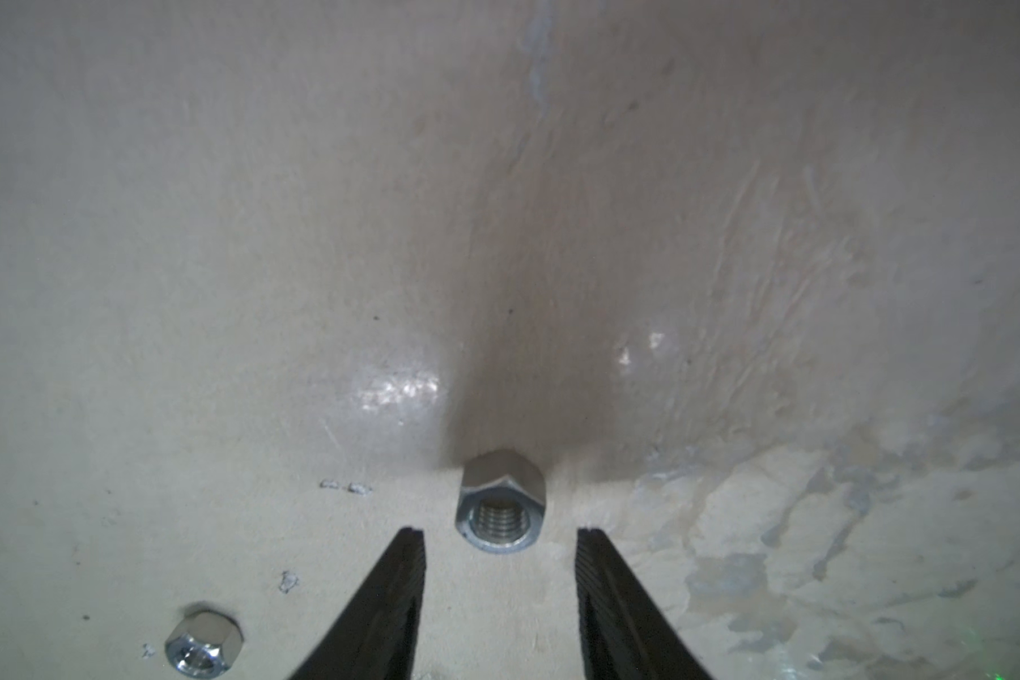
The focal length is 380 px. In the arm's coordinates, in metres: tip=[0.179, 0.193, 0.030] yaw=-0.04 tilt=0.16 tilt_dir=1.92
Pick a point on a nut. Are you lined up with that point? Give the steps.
Nut: at (206, 638)
Going straight down, the gripper lands at: (502, 551)
Offset right in the picture ≈ -0.111 m
Offset up in the picture ≈ -0.068 m
Picture right, in the arm's axes = (cos(yaw), sin(yaw)) = (cos(-0.04), sin(-0.04)) = (0.999, -0.040)
Picture up, in the arm's axes = (-sin(yaw), cos(yaw)) = (0.040, 0.999)
Move = offset right * picture right + offset up * picture up = -0.111 * (0.999, -0.040) + (-0.068) * (0.040, 0.999) = (-0.114, -0.063) m
Target = tip + move = (0.179, 0.193) + (-0.114, -0.063) = (0.065, 0.130) m
Distance to move = sqrt((-0.114)^2 + (-0.063)^2) = 0.130 m
Lined up (within 0.02 m)? 0.130 >= 0.02, so no
